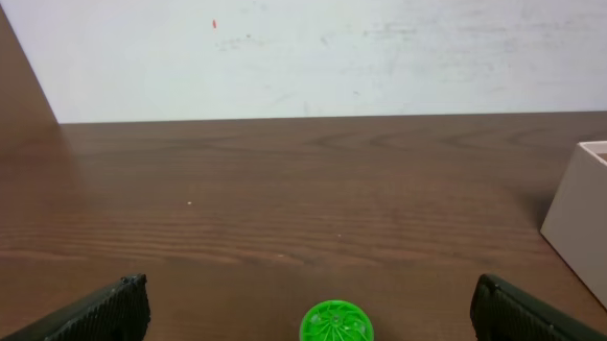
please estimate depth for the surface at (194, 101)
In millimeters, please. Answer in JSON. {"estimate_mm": 611}
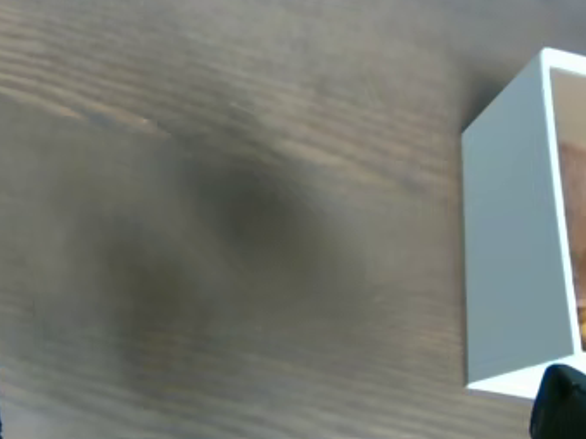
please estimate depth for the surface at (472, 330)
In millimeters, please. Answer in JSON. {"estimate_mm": 360}
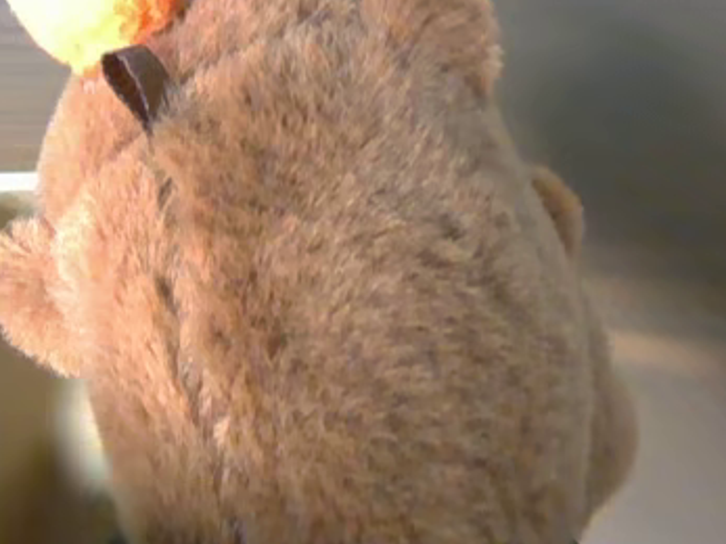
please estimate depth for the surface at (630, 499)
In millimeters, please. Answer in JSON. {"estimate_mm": 303}
